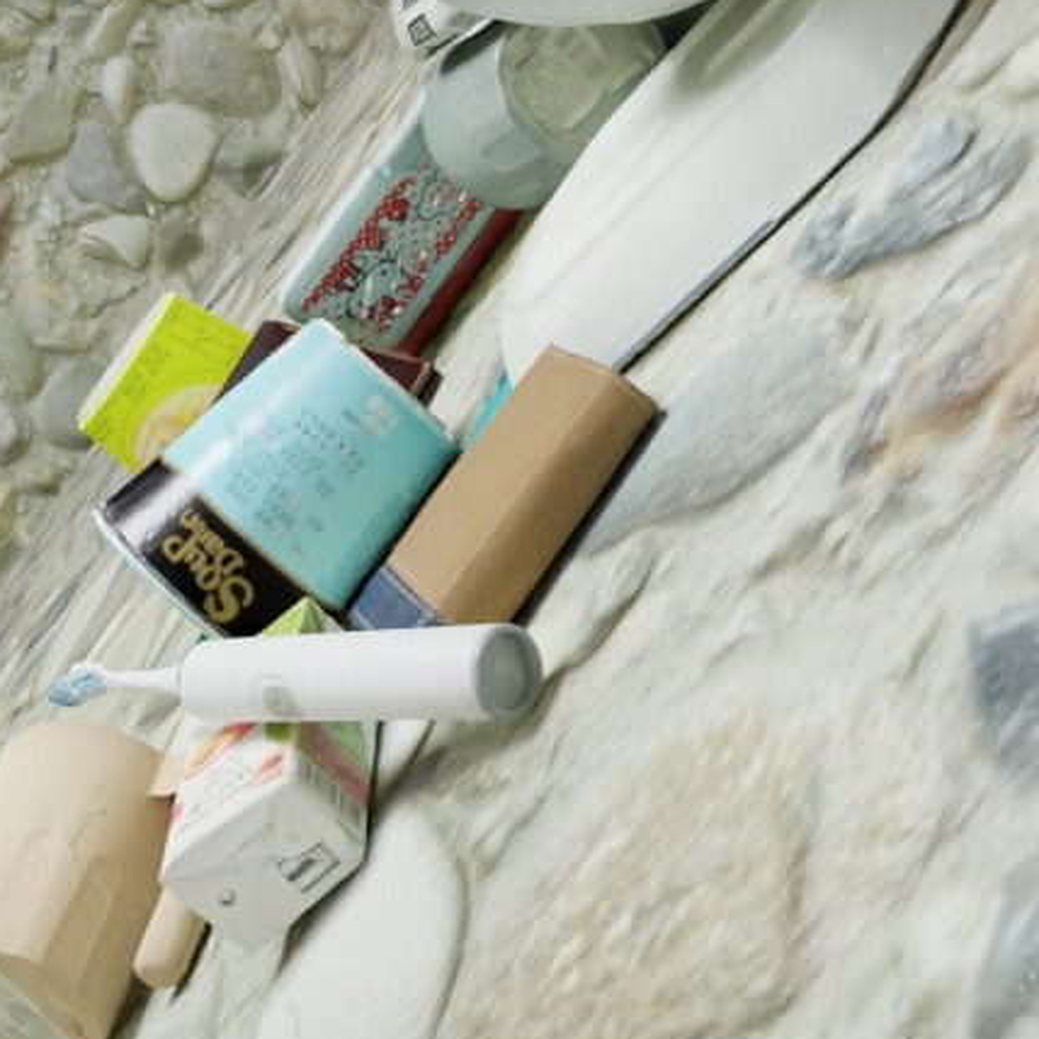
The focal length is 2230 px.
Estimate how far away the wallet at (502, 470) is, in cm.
70.4
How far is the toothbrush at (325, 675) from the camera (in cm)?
68.0
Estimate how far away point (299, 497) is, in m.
0.833
